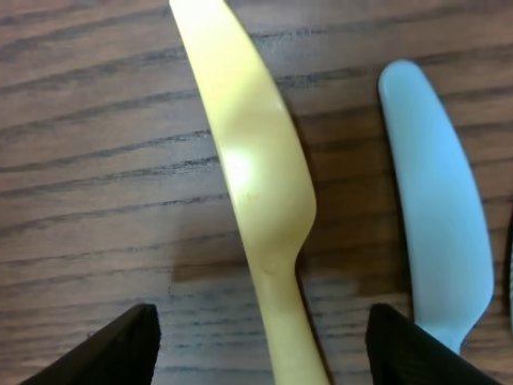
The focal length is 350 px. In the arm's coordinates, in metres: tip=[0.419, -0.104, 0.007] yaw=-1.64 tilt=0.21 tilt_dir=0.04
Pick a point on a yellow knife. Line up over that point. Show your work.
Yellow knife: pixel (250, 160)
Spot straight below the gripper: (258, 296)
Error right in the picture ≈ -0.002 m
Error up in the picture ≈ 0.042 m
Picture right, in the arm's axes = (cos(yaw), sin(yaw)) = (cos(-1.64), sin(-1.64)) = (-0.069, -0.998)
Picture up, in the arm's axes = (-sin(yaw), cos(yaw)) = (0.998, -0.069)
Move = error right · picture right + error up · picture up = -0.002 · (-0.069, -0.998) + 0.042 · (0.998, -0.069) = (0.042, -0.001) m
Target = tip + move = (0.419, -0.104) + (0.042, -0.001) = (0.461, -0.105) m
Length of the move = √(0.042² + (-0.001)²) = 0.042 m
Lined up to begin with (within 0.02 m)? 0.042 ≥ 0.02, so no
